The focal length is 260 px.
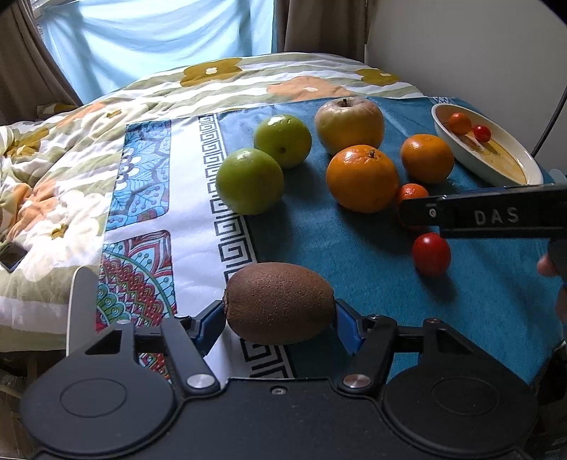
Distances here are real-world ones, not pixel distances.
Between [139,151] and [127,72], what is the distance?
136.9 cm

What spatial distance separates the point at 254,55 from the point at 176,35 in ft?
1.633

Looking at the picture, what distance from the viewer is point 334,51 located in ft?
4.106

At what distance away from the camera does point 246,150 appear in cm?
19.7

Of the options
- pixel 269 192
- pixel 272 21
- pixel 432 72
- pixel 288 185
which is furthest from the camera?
pixel 272 21

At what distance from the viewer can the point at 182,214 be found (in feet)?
0.725

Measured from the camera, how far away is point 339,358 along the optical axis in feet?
0.499

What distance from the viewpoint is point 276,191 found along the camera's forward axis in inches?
8.05

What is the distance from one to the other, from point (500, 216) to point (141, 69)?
1.674m

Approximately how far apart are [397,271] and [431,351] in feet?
0.406

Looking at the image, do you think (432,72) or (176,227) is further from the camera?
(432,72)

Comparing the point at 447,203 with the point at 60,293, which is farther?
the point at 60,293

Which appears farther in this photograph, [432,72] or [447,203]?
[432,72]

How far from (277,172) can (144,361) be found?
0.168 metres

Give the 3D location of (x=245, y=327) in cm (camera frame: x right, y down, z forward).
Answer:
(-1.7, 4.3, 13.2)

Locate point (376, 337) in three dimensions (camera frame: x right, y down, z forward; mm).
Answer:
(35, 33, 86)

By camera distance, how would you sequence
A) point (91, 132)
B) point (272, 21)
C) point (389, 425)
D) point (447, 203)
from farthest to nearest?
point (272, 21) > point (91, 132) > point (447, 203) > point (389, 425)

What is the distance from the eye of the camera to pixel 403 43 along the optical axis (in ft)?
3.063

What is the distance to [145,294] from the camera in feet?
0.575

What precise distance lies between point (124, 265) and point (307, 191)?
0.566ft

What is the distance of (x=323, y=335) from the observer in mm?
161

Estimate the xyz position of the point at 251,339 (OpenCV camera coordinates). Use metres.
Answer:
(-0.015, 0.051, 0.135)

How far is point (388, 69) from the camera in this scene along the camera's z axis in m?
1.131
